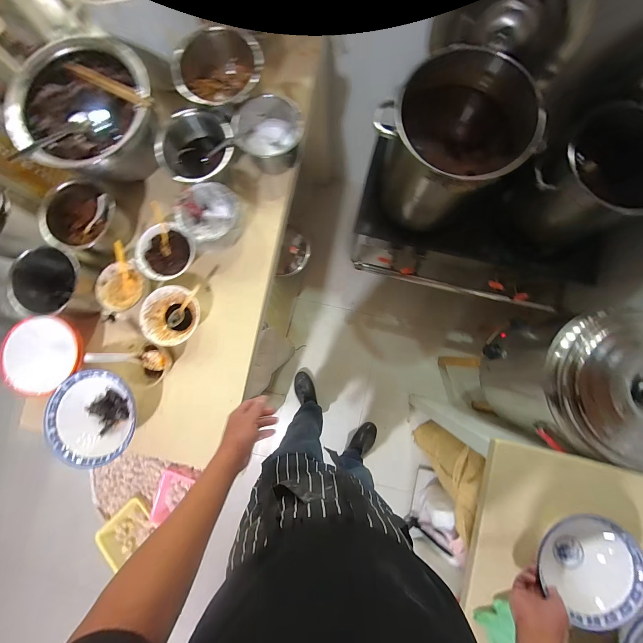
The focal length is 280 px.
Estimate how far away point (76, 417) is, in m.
0.575
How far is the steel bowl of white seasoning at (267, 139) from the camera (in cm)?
66.8
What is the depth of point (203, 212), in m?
0.622
